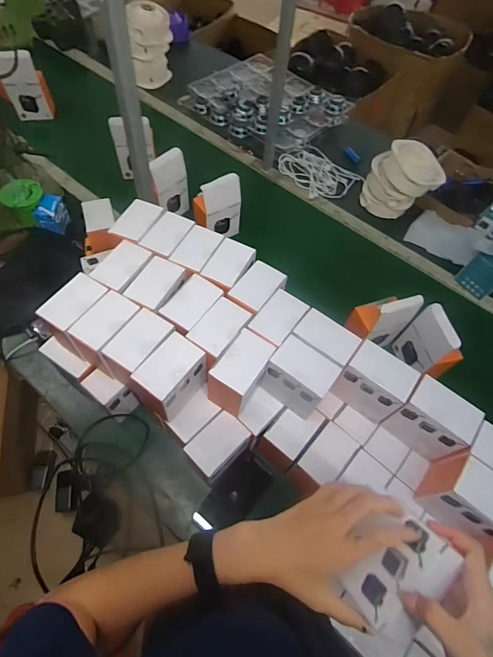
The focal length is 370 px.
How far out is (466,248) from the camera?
3.168ft

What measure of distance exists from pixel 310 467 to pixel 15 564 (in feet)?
3.926

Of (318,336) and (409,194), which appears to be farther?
(409,194)

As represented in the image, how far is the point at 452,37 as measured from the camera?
193.4 centimetres

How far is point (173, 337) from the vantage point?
56.9 centimetres

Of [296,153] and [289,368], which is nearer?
[289,368]

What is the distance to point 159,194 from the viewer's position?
0.887 meters

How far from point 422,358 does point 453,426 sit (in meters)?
0.241

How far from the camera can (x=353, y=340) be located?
593 millimetres

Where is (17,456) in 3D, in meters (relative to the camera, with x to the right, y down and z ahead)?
(-0.799, 0.446, 1.276)

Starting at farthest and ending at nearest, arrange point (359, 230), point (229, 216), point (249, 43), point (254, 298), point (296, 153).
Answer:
point (249, 43) > point (296, 153) > point (359, 230) > point (229, 216) > point (254, 298)

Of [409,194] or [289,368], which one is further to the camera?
[409,194]

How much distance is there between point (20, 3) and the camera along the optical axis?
69.6 centimetres

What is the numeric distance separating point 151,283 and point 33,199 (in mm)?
458

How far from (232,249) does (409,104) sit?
68.87 inches

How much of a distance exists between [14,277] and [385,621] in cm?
90.7

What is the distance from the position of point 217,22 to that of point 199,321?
8.119 feet

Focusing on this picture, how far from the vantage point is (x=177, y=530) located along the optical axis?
64.6 cm

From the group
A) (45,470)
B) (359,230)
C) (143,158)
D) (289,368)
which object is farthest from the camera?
(45,470)

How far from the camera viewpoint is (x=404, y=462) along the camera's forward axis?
613 mm

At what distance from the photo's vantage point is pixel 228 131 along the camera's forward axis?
4.023ft

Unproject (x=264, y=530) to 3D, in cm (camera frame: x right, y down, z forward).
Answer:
(1.8, 20.0, 36.3)

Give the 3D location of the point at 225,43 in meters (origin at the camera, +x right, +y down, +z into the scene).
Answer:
(-0.128, -1.732, 2.220)
